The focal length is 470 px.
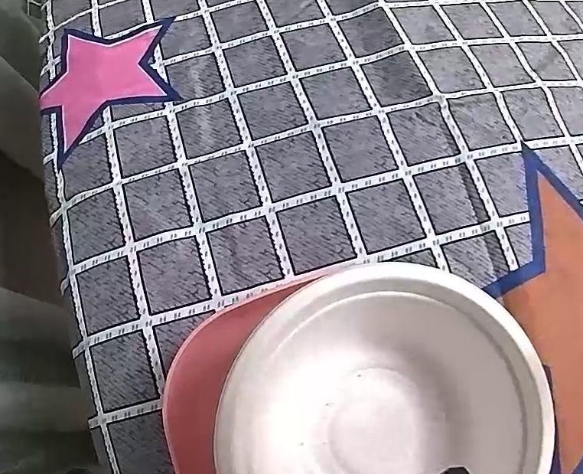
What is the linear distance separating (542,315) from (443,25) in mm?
206

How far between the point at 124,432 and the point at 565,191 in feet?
0.959

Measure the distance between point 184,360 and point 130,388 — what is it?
5.7 centimetres

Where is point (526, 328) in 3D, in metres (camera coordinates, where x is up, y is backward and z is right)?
(-0.044, -0.230, 0.128)

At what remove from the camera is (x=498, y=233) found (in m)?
0.249

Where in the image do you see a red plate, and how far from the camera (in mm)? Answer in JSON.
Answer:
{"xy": [197, 393], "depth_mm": 193}

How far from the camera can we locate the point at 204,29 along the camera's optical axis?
1.008 ft

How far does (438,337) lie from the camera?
0.193 meters

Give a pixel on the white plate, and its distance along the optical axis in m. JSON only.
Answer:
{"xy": [381, 432], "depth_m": 0.195}

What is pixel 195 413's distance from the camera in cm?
19.0

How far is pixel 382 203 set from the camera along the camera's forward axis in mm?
256

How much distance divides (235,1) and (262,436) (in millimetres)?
292

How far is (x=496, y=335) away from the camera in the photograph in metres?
0.182

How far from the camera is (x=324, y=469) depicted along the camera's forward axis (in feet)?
0.616

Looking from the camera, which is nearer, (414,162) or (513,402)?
(513,402)

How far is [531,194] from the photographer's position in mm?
255

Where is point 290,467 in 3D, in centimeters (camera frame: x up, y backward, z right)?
(-9.6, -18.0, 0.0)

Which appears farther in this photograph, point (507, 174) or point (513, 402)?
point (507, 174)
